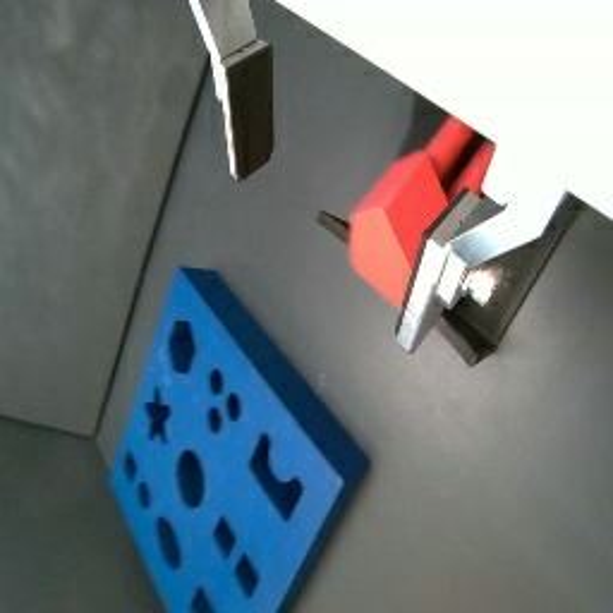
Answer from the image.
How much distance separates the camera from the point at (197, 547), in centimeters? Approx. 35.9 centimeters
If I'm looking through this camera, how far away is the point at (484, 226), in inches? Approx. 3.7 inches
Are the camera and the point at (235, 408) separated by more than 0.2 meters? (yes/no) Yes
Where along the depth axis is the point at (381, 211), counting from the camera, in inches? Approx. 7.7 inches
